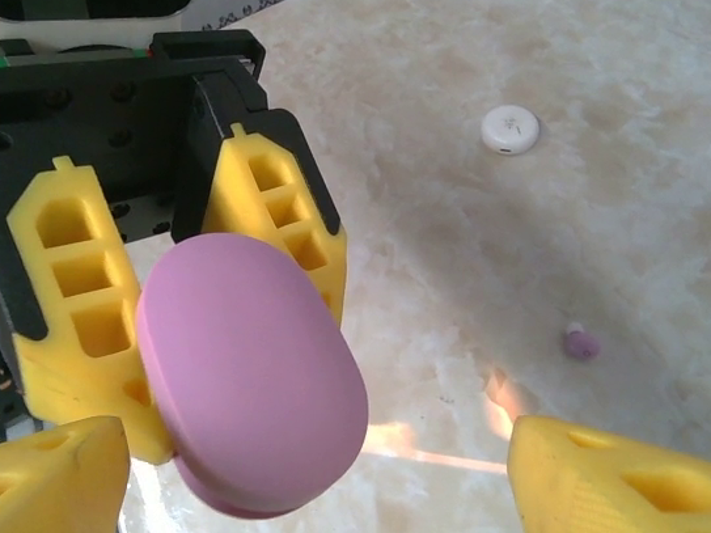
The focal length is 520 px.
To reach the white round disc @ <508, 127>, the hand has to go right.
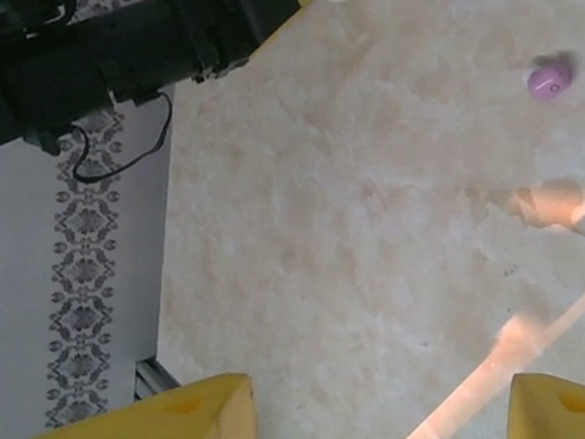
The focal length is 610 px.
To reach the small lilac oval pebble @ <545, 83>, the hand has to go right.
